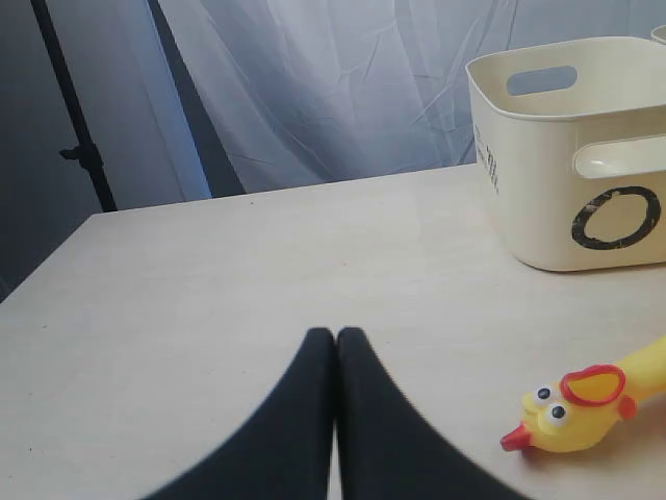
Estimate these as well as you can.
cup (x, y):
no cup visible
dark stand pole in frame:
yes
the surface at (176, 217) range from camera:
69.7cm
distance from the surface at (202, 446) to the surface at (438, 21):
64.2cm
